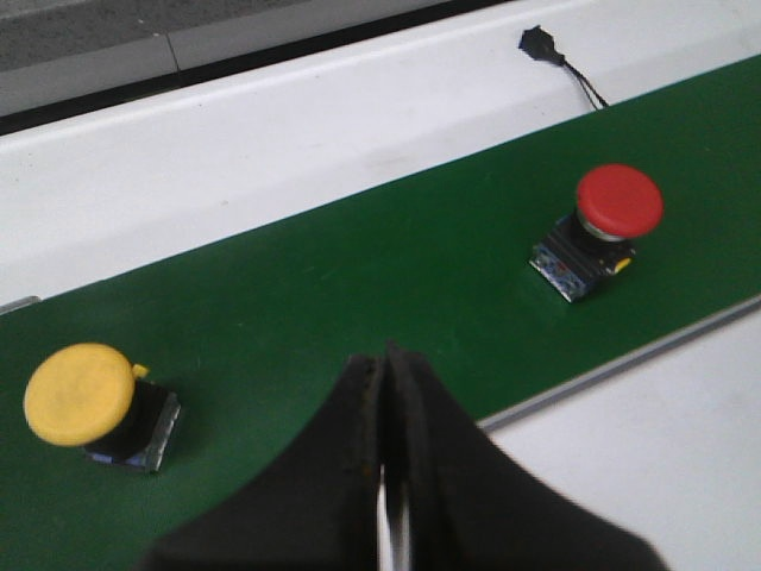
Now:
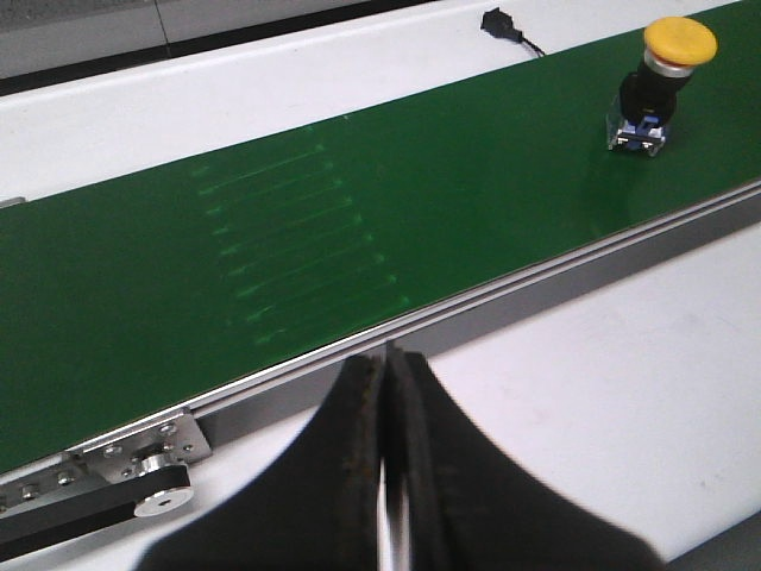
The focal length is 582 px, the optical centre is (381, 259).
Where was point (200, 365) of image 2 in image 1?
hidden
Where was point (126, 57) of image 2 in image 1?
[136, 87]
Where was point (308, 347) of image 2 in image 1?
hidden
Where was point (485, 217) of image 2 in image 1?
[530, 317]
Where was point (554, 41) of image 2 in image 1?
[600, 63]
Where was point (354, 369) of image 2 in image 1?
on the gripper
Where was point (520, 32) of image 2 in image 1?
[561, 56]
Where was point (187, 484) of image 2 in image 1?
out of view
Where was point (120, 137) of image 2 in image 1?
[133, 185]
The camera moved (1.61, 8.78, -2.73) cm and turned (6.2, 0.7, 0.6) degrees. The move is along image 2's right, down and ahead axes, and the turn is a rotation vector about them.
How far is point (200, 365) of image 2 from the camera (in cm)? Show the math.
Same point in image 1: hidden, so can't triangulate
Depth ≈ 28.0 cm
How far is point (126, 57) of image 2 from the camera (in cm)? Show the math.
Same point in image 1: (136, 87)
Lens distortion: small
With the camera's turn undone = (136, 87) rotated by (-6.2, -0.7, -0.6) degrees = (132, 155)
Shift in y = 155 - 57 = 98 px
Pixels from centre = 155 - 259 = -104 px
Depth = (focal length · move down - pixels from centre · move ahead) / shift = (582 · 8.78 - (-104) · (-2.73)) / 98 = (5109.96 - 283.92) / 98 = 4826.04 / 98 = 49.2 cm
